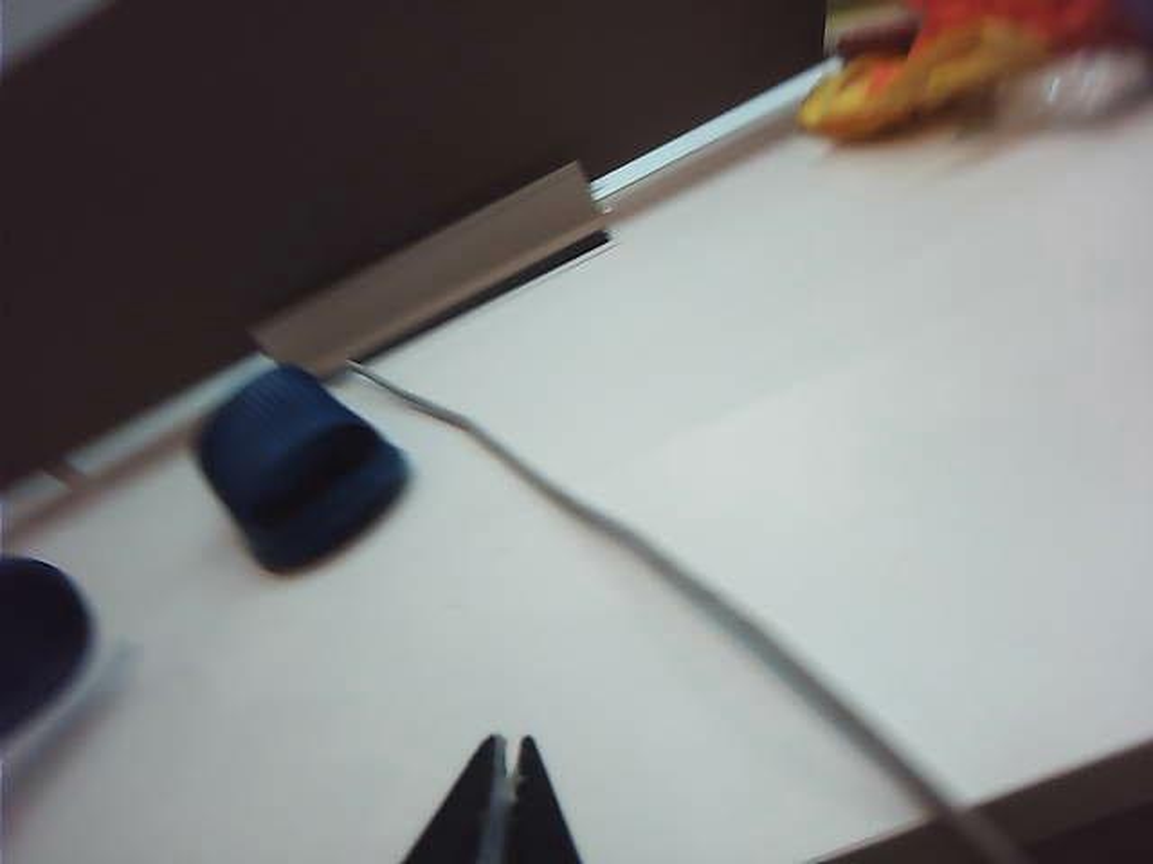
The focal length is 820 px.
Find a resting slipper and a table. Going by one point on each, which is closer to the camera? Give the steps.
Resting slipper: at (298, 465), depth ≈ 51.7 cm
Table: at (831, 449), depth ≈ 34.4 cm
Comparison: 34.4 < 51.7
Answer: table
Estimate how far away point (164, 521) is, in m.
0.677
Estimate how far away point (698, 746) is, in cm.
25.9
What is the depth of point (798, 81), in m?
0.774
